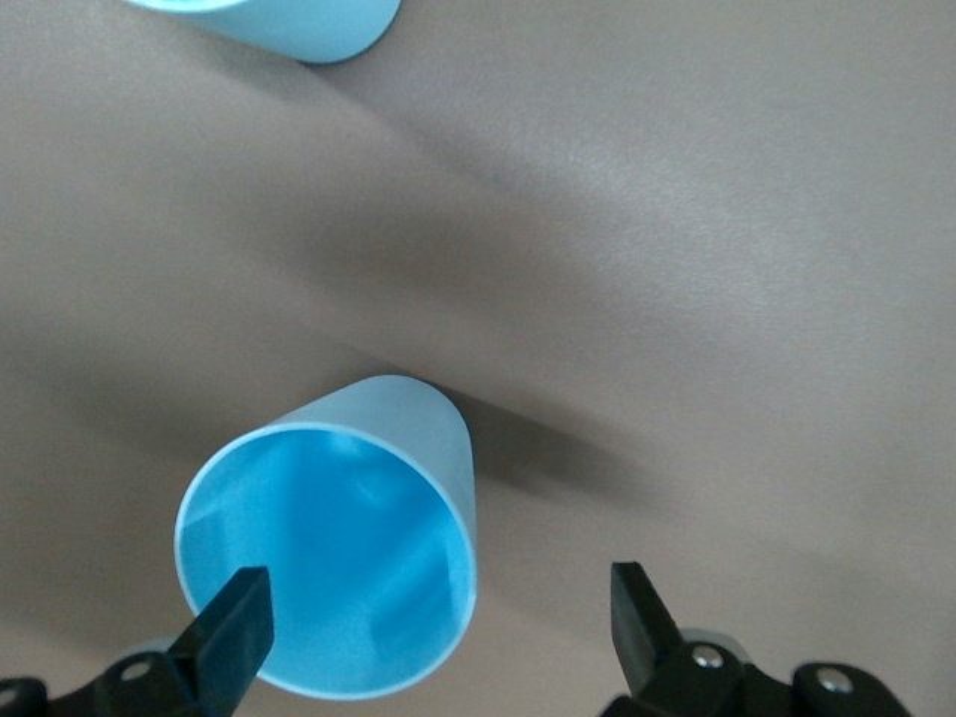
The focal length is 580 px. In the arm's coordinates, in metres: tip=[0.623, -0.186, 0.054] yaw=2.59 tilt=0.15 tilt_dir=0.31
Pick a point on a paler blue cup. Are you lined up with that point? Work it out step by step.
Paler blue cup: at (347, 496)
Spot straight below the gripper: (444, 566)
Error right in the picture ≈ -0.044 m
Error up in the picture ≈ -0.003 m
Picture right, in the arm's axes = (cos(yaw), sin(yaw)) = (cos(2.59), sin(2.59)) = (-0.852, 0.524)
Picture up, in the arm's axes = (-sin(yaw), cos(yaw)) = (-0.524, -0.852)
Move = error right × picture right + error up × picture up = -0.044 × (-0.852, 0.524) + (-0.003) × (-0.524, -0.852) = (0.039, -0.021) m
Goal = tip + move = (0.623, -0.186) + (0.039, -0.021) = (0.662, -0.207) m
Distance to move = √(0.039² + (-0.021)²) = 0.044 m
Lined up (within 0.02 m)? 0.044 ≥ 0.02, so no
